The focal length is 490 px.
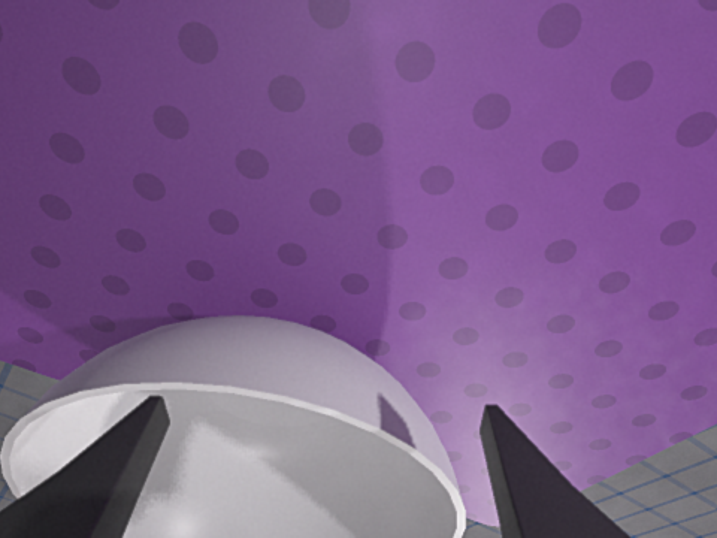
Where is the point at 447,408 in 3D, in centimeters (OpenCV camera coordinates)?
(4.5, 7.1, 24.7)

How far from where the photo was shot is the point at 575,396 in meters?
0.234

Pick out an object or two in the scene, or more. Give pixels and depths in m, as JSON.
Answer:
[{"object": "bowl", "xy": [253, 441], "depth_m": 0.265}]

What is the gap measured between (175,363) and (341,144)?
0.276 feet

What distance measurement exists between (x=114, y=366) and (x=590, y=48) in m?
0.165

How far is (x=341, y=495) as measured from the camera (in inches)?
10.09

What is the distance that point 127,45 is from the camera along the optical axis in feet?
0.465

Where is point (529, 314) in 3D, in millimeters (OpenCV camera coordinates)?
(71, 19, 201)

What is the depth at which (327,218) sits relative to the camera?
0.177 metres

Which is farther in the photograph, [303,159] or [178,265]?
[178,265]

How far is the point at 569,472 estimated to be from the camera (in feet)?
0.919

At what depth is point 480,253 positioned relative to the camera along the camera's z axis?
18.2 cm

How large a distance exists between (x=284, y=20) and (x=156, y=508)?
23.3 centimetres

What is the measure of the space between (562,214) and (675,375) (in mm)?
112

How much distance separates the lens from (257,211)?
0.176 meters

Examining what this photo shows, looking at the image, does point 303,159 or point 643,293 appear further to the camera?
point 643,293

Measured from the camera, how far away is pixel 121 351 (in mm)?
155
